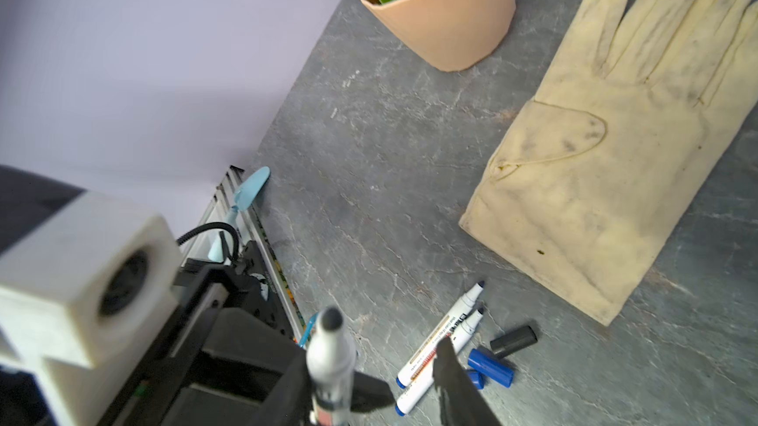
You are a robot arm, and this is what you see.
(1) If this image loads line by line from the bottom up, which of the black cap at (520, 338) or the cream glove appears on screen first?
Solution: the black cap
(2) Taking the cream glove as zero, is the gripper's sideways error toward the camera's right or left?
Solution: left
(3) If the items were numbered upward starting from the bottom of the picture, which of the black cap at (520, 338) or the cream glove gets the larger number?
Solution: the cream glove
